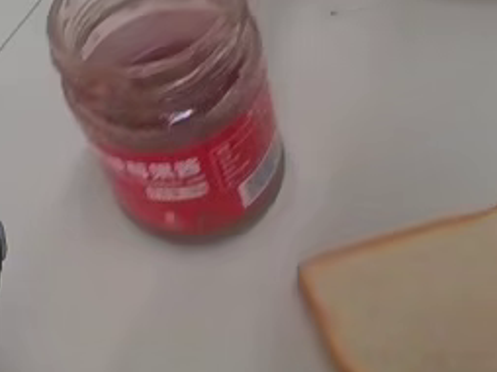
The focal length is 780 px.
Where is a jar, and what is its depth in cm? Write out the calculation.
Pixel: (155, 46)
Endpoints: (80, 122), (263, 60)
Apparent size = √((263 − 80)² + (122 − 60)²) = 193 px
Real size ≈ 5.3 cm
Depth = focal length × real size ÷ apparent size = 780 × 5.3 ÷ 193 = 21.4 cm
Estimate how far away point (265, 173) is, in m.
0.24
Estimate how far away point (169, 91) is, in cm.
19.9
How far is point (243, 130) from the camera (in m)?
0.22
